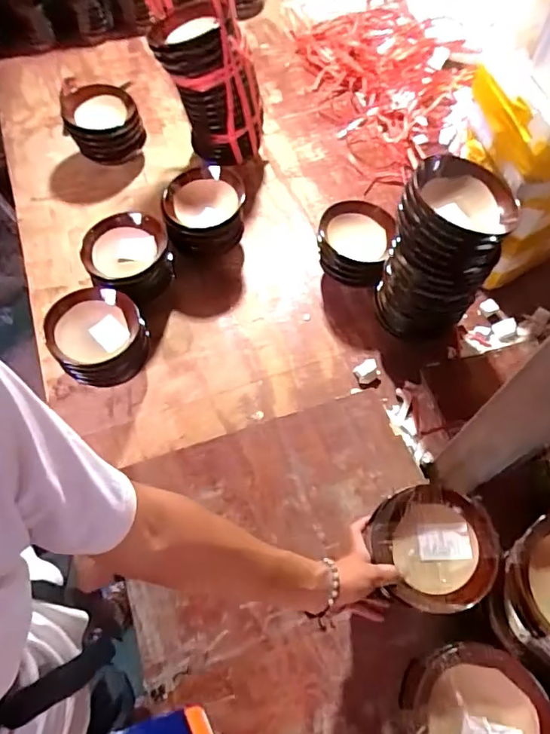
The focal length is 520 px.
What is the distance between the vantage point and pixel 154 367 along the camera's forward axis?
1012mm

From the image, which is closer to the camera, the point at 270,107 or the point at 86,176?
the point at 86,176

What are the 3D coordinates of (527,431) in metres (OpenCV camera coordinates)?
(0.296, 0.076, 0.613)

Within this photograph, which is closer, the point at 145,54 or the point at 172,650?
the point at 172,650

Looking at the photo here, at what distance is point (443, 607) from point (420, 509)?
131 mm

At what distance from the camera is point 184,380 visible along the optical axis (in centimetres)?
100.9

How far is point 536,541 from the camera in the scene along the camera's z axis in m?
0.614

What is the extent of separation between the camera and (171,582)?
0.518 meters

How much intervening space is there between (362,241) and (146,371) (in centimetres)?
50.2

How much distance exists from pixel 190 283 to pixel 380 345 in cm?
43.1

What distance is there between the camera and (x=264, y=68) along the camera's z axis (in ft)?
4.627

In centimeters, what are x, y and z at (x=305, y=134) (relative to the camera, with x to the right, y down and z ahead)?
(7.7, -58.9, 132.2)

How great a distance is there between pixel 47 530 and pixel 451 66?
1459mm

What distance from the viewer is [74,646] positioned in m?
0.584

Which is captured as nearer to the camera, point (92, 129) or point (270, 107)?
point (92, 129)

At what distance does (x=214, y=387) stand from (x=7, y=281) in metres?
1.201

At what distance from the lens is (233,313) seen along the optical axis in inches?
42.44

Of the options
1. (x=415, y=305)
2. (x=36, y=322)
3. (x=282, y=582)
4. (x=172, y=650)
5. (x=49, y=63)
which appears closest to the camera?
(x=282, y=582)

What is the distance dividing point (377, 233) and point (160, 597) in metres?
0.767

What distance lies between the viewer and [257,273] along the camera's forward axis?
1118mm

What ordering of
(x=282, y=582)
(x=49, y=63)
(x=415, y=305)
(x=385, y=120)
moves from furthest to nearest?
(x=49, y=63)
(x=385, y=120)
(x=415, y=305)
(x=282, y=582)

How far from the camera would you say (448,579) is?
28.21 inches

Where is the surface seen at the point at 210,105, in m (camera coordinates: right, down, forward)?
(-0.129, -0.522, 1.043)
